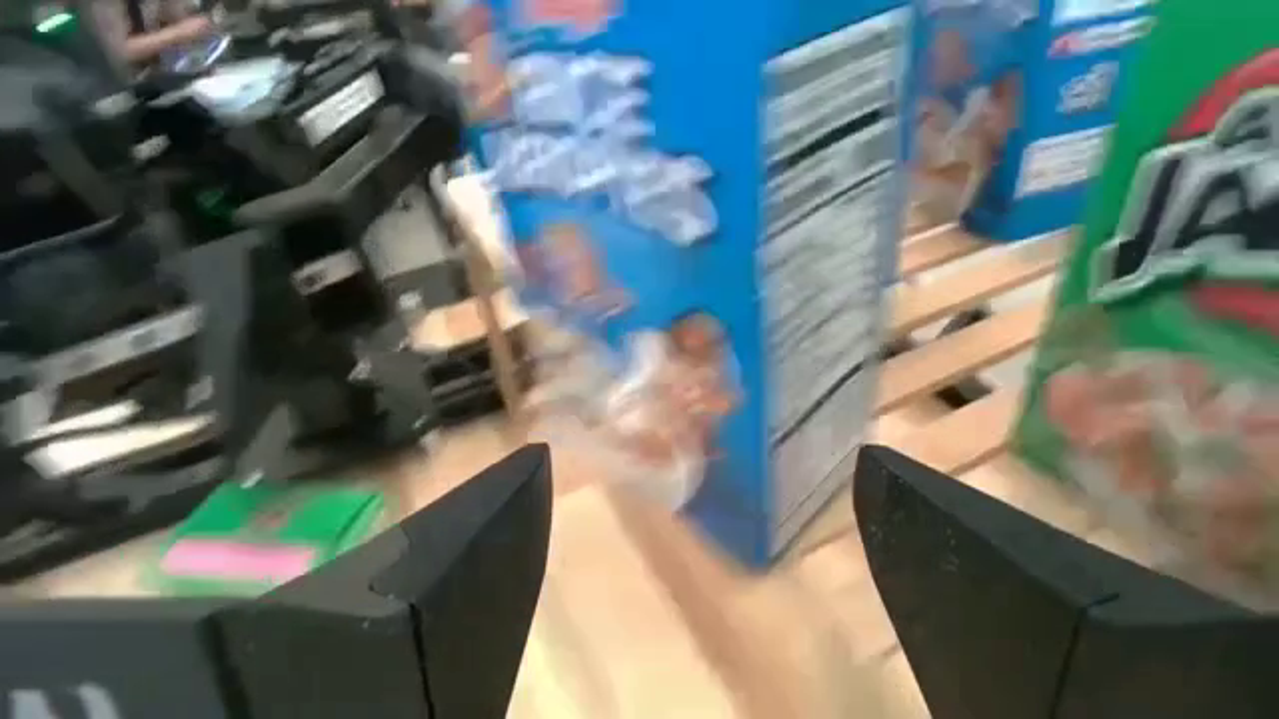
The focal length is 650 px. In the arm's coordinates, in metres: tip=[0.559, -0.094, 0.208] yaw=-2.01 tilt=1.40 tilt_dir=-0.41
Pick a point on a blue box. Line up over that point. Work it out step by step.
Blue box: pixel (752, 260)
Spot straight below the gripper: (728, 630)
Error right in the picture ≈ 0.009 m
Error up in the picture ≈ 0.000 m
Picture right, in the arm's axes = (cos(yaw), sin(yaw)) = (cos(-2.01), sin(-2.01)) = (-0.425, -0.905)
Picture up, in the arm's axes = (-sin(yaw), cos(yaw)) = (0.905, -0.425)
Move = error right · picture right + error up · picture up = 0.009 · (-0.425, -0.905) + 0.000 · (0.905, -0.425) = (-0.004, -0.008) m
Goal = tip + move = (0.559, -0.094) + (-0.004, -0.008) = (0.555, -0.102) m
Distance to move = √((-0.004)² + (-0.008)²) = 0.009 m
Lined up before moving (within 0.02 m)? 0.009 < 0.02, so yes
